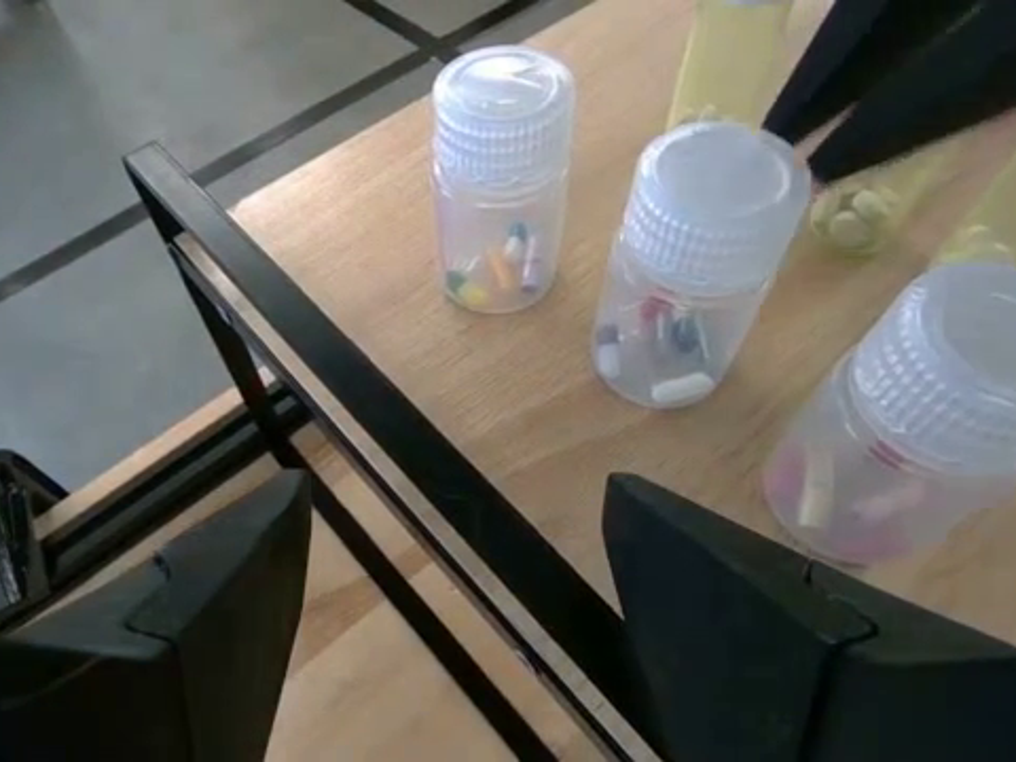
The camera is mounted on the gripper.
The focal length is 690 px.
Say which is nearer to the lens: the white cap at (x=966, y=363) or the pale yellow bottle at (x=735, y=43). The white cap sits closer.
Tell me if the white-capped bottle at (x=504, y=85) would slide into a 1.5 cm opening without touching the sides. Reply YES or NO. NO
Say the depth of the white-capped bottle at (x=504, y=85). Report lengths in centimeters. I'd say 15.1 cm.
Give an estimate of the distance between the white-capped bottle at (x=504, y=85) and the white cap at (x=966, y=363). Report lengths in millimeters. I get 102 mm.
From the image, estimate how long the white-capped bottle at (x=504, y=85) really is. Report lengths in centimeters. I'd put the white-capped bottle at (x=504, y=85) at 6.5 cm.
